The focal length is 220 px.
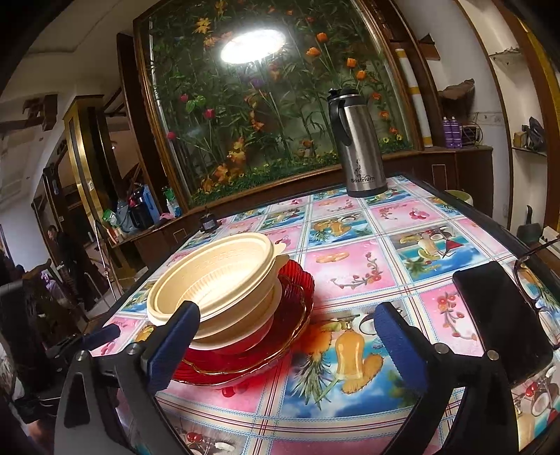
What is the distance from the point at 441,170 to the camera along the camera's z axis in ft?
3.645

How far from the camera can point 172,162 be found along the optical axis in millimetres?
1458

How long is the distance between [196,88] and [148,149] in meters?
0.680

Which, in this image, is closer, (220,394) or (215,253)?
(220,394)

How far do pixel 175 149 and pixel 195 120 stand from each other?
29.7 cm

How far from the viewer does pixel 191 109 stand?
4.153 feet

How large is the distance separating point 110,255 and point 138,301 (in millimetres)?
2096

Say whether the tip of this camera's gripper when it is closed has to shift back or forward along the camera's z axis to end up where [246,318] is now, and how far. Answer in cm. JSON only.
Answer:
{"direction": "forward", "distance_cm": 3.8}

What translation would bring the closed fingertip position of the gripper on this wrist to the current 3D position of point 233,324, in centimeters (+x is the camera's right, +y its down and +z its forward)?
(-4.2, 2.9, 2.8)

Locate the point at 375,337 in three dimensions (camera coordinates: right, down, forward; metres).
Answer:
(0.088, 0.095, 0.182)

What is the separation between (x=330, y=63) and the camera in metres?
1.072

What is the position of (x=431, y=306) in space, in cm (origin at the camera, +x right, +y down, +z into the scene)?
(15.6, 7.1, 18.4)

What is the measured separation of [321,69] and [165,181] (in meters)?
1.527

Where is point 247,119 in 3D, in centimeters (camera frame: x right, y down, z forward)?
(-26.0, -82.9, 129.2)

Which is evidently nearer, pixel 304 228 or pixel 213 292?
pixel 213 292

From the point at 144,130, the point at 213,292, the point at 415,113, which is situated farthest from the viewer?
the point at 144,130

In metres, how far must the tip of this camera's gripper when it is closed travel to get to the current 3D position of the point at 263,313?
0.068

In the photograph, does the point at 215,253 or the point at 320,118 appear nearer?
the point at 215,253

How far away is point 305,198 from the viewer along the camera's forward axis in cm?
71.7

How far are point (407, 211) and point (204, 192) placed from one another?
4.929ft

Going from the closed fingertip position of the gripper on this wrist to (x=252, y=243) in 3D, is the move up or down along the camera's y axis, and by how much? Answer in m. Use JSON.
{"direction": "up", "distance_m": 0.034}

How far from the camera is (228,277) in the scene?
0.848 feet

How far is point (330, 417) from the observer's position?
123mm

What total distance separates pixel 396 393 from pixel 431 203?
416 millimetres

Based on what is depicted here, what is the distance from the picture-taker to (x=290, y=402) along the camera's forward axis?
0.146 metres

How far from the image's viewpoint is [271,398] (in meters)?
0.154

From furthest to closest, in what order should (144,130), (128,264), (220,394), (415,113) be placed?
(128,264) → (144,130) → (415,113) → (220,394)
